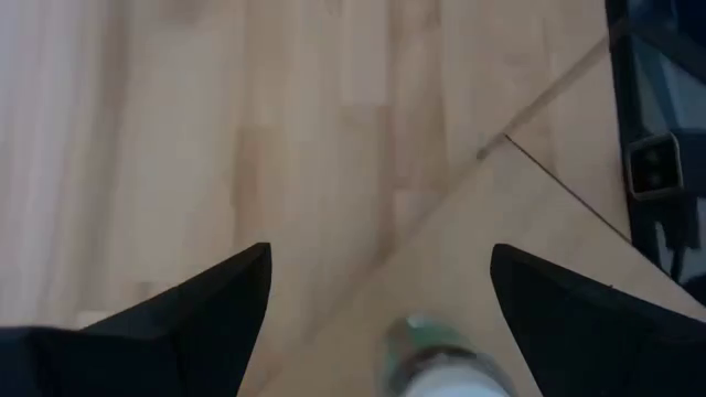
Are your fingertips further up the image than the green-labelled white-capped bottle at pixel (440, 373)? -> Yes.
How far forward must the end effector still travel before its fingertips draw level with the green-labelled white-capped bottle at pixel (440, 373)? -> 2.0 centimetres.
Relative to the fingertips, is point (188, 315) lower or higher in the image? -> Lower.
